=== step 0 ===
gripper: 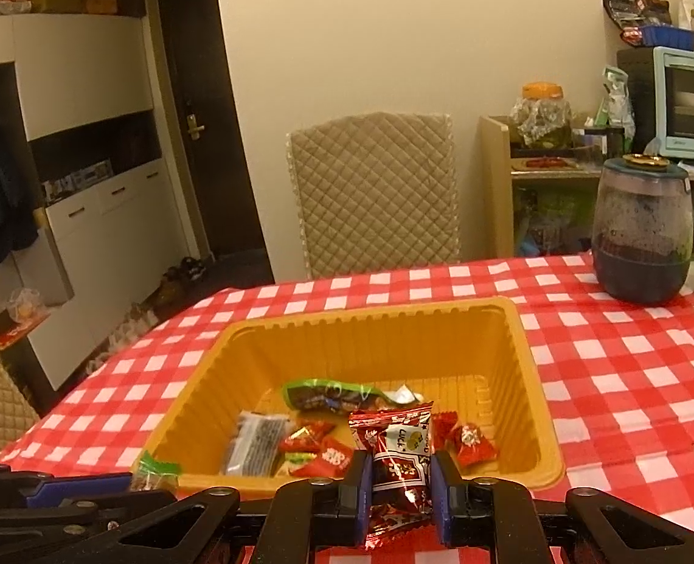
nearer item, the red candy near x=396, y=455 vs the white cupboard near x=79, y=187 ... red candy
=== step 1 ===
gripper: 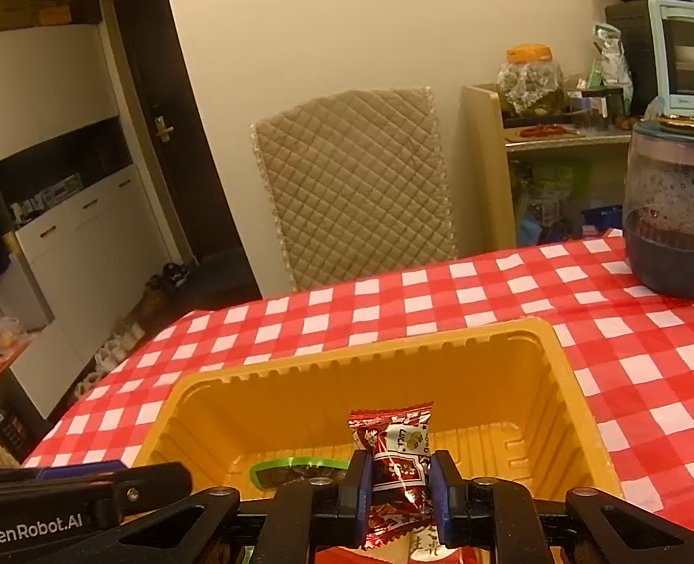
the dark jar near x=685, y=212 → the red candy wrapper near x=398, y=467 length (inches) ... 14.4
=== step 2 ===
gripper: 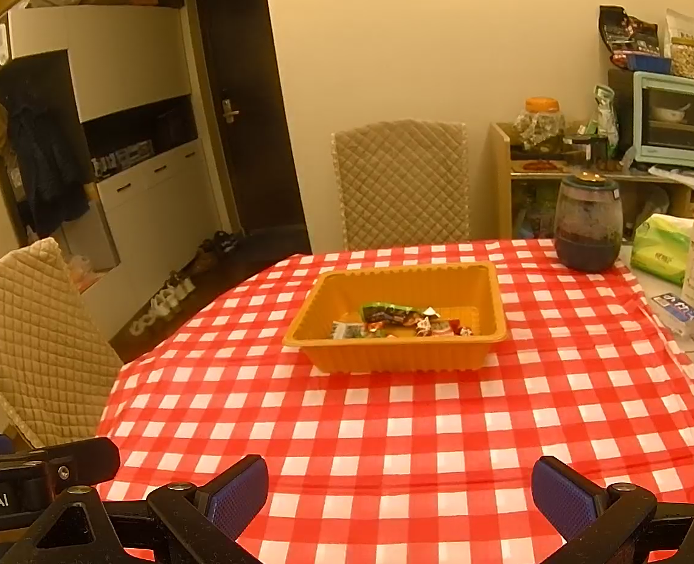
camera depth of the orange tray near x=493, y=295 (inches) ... 23.4
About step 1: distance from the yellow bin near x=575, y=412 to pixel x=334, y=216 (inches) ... 37.7
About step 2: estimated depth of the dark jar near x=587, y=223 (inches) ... 28.0
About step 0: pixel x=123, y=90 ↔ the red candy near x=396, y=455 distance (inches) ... 126.1
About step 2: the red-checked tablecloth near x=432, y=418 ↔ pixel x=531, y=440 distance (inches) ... 4.7
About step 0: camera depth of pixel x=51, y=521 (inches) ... 4.1
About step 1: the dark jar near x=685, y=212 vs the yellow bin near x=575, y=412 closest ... yellow bin
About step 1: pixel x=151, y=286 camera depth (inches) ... 111.4
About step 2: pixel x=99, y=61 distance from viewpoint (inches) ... 87.0
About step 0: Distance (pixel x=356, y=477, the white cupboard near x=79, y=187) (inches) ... 114.7
